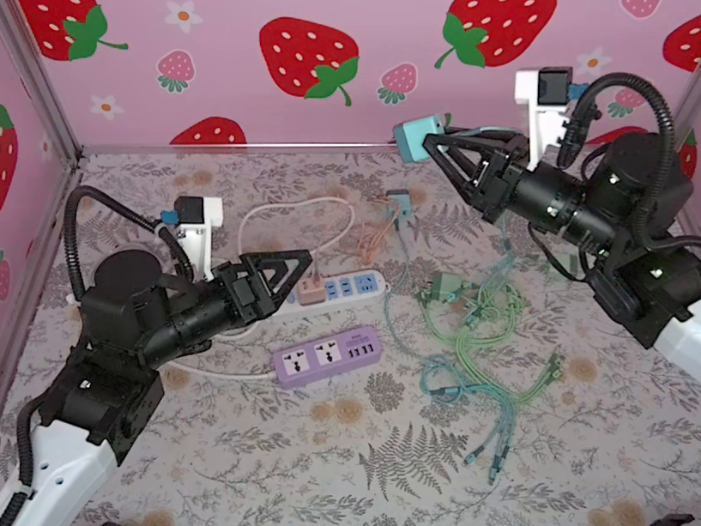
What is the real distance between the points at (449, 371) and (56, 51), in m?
0.859
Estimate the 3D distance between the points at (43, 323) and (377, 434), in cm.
55.6
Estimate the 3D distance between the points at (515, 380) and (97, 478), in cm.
62.5
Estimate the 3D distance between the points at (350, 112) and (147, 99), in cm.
38.9
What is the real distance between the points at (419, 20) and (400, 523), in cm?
77.9
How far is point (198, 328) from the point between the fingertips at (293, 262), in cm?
13.6
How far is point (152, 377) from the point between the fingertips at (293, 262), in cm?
20.4
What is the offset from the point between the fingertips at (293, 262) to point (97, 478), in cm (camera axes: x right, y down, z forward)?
-14.9, 16.2, -18.6
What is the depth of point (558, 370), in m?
0.943
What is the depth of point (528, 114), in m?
0.567
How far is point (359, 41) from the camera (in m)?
1.099
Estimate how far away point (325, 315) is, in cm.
100.4
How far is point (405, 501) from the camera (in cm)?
83.1
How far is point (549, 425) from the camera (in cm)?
89.2
